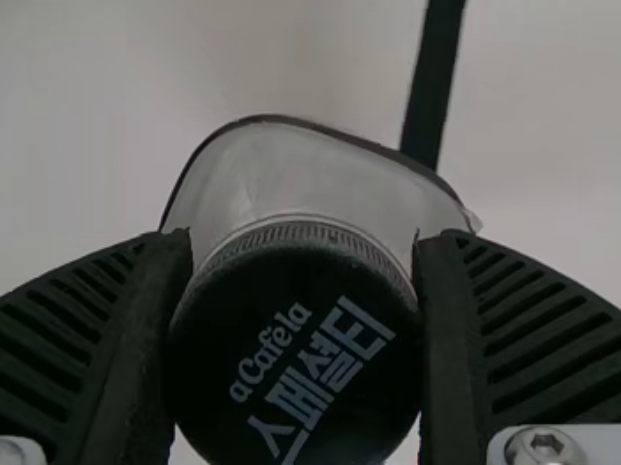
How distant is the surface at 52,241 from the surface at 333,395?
In the real scene, the surface at 333,395 and the surface at 52,241 are separated by 10.2 inches, point to point.
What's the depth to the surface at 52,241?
The camera is separated from the surface at 52,241 by 13.0 inches.
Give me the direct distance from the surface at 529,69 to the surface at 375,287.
The estimated distance from the surface at 375,287 to the surface at 529,69 is 10.1 inches.
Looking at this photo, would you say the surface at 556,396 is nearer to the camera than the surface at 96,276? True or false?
True
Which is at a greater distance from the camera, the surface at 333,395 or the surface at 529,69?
As for the surface at 333,395 and the surface at 529,69, the farther away is the surface at 529,69.
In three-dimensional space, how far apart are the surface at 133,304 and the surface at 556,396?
As the crow flies, the surface at 133,304 to the surface at 556,396 is 2.3 inches.
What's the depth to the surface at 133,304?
The surface at 133,304 appears at a camera distance of 3.9 inches.
